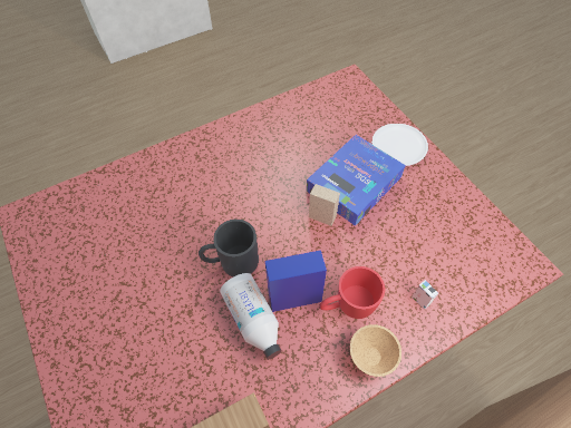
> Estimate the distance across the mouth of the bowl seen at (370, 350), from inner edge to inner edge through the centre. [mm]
80 mm
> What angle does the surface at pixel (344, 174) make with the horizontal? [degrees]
0°
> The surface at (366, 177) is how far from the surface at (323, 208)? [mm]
130 mm
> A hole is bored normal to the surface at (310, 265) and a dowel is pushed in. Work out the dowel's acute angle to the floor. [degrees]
90°
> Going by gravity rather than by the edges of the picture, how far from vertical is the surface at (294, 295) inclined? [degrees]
0°
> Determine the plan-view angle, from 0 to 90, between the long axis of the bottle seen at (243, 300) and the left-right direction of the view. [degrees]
61°
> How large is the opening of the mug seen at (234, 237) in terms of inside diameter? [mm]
71 mm
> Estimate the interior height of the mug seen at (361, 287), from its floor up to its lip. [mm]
67 mm
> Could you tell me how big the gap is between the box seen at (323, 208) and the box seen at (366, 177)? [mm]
8 mm
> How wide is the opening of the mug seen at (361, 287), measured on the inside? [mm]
75 mm
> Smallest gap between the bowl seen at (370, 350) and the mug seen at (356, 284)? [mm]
22 mm
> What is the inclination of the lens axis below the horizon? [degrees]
58°
